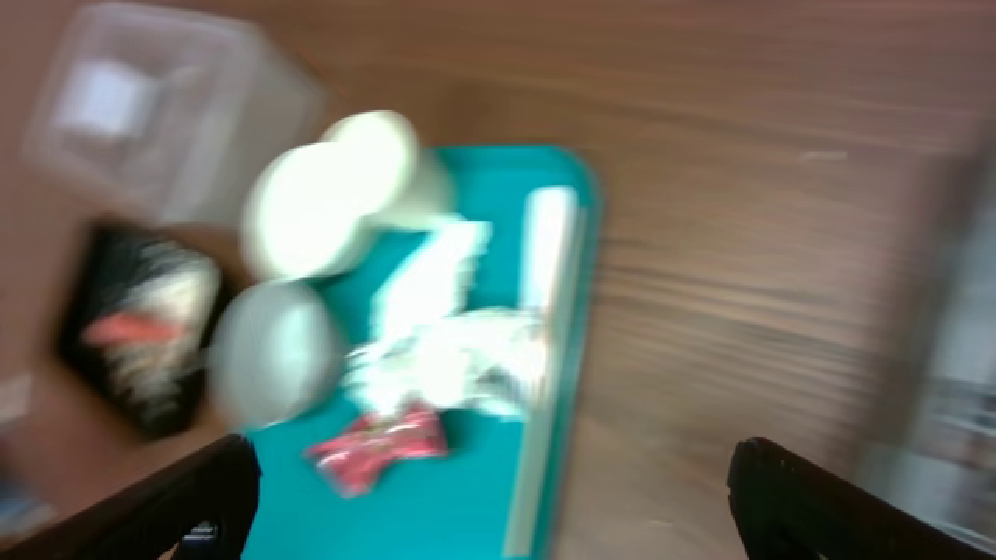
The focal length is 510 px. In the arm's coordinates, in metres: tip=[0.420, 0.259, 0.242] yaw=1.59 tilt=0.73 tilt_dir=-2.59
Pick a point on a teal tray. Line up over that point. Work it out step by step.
Teal tray: pixel (430, 514)
Spot straight below the gripper: (658, 401)
Offset right in the picture ~ -0.167 m
Offset up in the picture ~ -0.087 m
Picture right, in the arm's axes = (cos(yaw), sin(yaw)) = (cos(1.59), sin(1.59)) = (-0.019, 1.000)
Picture up, in the arm's axes = (-sin(yaw), cos(yaw)) = (-1.000, -0.019)
Move = offset right * picture right + offset up * picture up = -0.167 * (-0.019, 1.000) + (-0.087) * (-1.000, -0.019) = (0.090, -0.165) m
New position = tip + move = (0.420, 0.259) + (0.090, -0.165) = (0.510, 0.094) m
Distance to move = sqrt(0.090**2 + (-0.165)**2) = 0.188 m
Already lined up (within 0.02 m)? 0.188 >= 0.02, so no
